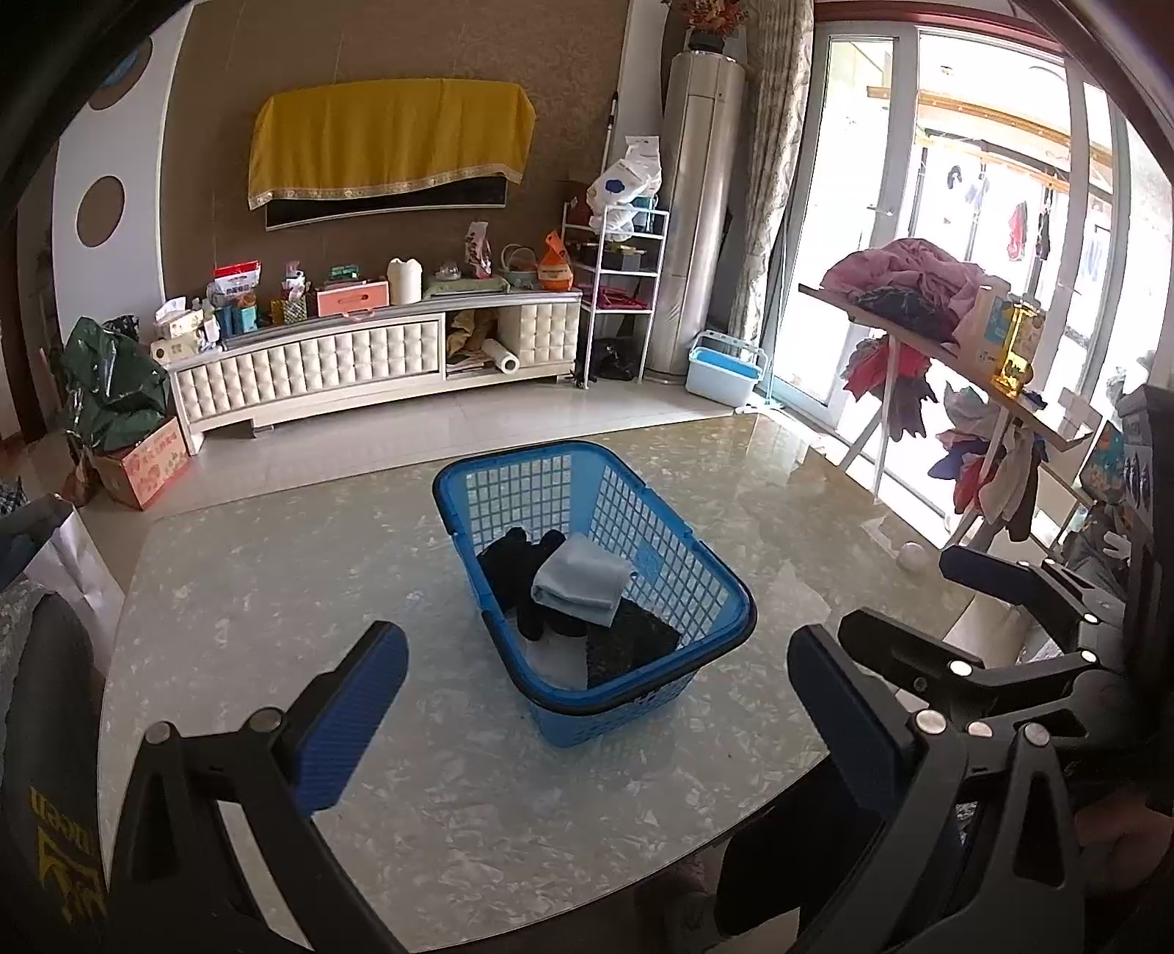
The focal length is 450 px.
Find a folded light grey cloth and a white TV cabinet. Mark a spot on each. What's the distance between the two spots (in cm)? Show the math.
Folded light grey cloth: pixel (580, 580), depth ~ 33.2 cm
White TV cabinet: pixel (353, 360), depth ~ 142.5 cm
Difference across the image ~ 102.3 cm
Depth difference = 142.5 - 33.2 = 109.3 cm
Distance = sqrt(difference across the image**2 + depth difference**2) = sqrt(102.3**2 + 109.3**2) = 149.7 cm
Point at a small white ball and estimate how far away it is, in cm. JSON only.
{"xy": [912, 556], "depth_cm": 54.5}
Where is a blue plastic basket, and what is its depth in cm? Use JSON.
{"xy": [665, 536], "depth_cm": 38.1}
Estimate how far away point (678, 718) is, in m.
0.35
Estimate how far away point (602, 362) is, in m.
2.01
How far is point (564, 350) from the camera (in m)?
1.88
